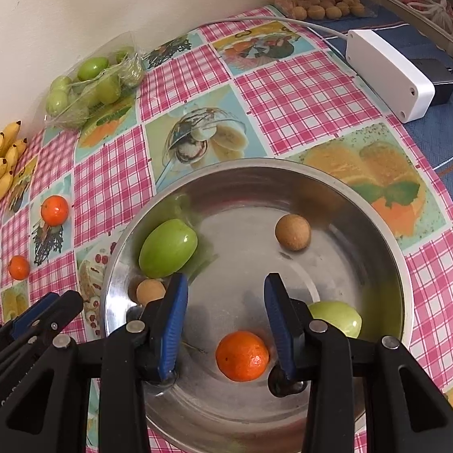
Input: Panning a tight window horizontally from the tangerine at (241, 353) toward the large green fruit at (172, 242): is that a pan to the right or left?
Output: Left.
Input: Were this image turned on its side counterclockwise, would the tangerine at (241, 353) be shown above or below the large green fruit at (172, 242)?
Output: Above.
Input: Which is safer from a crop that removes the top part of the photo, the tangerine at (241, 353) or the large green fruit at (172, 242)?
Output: The tangerine.
